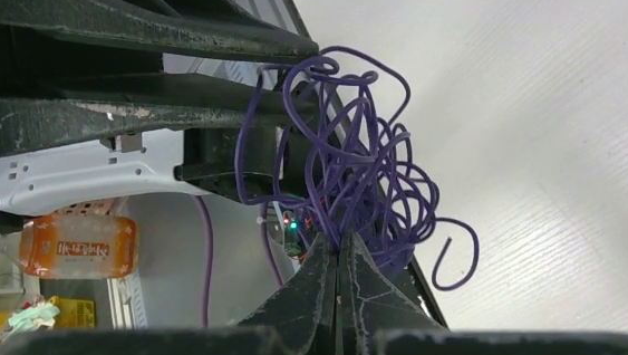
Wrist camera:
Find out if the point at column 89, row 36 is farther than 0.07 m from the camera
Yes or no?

yes

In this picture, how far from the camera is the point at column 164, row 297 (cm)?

It's about 71.3 cm away.

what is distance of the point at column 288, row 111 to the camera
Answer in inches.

About 5.5 in from the camera.

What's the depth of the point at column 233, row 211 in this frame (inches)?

It's about 23.8 in away.

